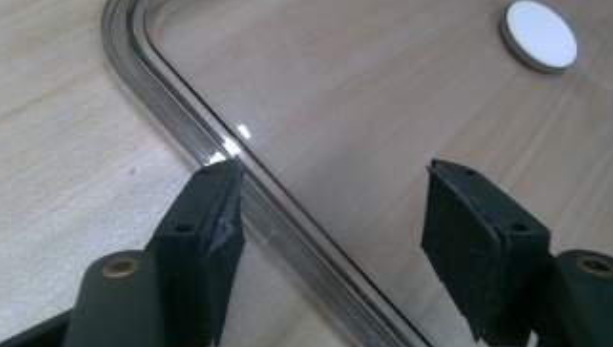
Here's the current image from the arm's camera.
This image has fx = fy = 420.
> How do the disc at (541, 33) and the surface at (191, 313) compare, which is closer to the camera?
the surface at (191, 313)
> Along the optical axis, what's the offset from the surface at (100, 174) to the surface at (369, 159)? Roughly is fine.
3 cm
> In this photo, does the surface at (96, 262) lie less than 3 cm from the point the shot was taken from? True or false?
false
> What distance is the surface at (373, 81) from the camera at? Roughly is fine.
15 cm
> Do you think the surface at (317, 346) or the surface at (570, 58) is closer to the camera?
the surface at (317, 346)
> what is distance between the surface at (100, 174) and the disc at (541, 33)
Roughly is fine.
18 cm
